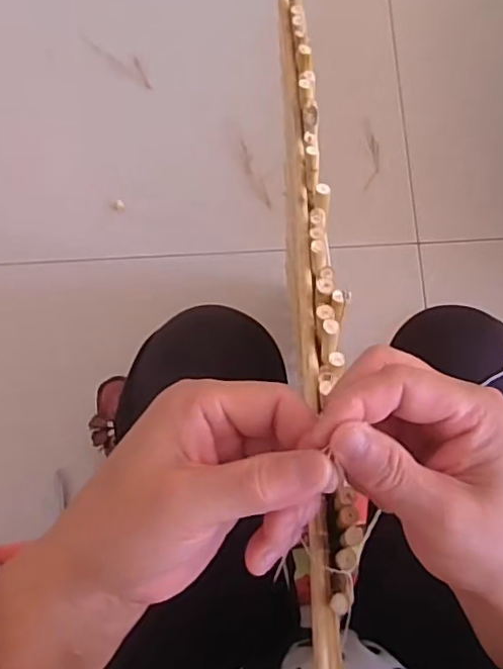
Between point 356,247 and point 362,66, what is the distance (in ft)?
1.157

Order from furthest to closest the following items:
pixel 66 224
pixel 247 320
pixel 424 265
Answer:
pixel 66 224 > pixel 424 265 > pixel 247 320

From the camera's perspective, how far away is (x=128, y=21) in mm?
1127

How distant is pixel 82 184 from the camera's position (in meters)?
1.029

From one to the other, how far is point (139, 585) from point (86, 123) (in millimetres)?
961

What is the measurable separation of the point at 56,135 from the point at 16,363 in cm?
37.9

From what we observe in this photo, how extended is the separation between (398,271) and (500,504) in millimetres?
739

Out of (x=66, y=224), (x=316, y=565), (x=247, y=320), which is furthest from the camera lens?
(x=66, y=224)

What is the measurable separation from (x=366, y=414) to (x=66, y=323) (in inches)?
33.50

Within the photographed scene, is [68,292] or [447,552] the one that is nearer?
[447,552]

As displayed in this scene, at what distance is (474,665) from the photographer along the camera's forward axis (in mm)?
294

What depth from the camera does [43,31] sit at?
1.111 meters

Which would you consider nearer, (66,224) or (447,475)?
(447,475)

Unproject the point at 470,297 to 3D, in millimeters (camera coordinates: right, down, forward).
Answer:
(339, -56, 900)

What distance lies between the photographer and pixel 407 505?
21.7 centimetres

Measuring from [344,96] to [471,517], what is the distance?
3.074 ft

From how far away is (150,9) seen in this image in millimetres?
1139

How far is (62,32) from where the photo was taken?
1.114m

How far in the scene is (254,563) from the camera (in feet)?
0.773

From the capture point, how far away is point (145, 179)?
103.1cm

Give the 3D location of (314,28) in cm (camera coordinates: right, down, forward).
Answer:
(11.5, -53.6, 108.4)

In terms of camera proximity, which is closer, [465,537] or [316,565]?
[465,537]

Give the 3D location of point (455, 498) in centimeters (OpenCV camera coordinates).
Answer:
(7.7, 6.2, 21.5)
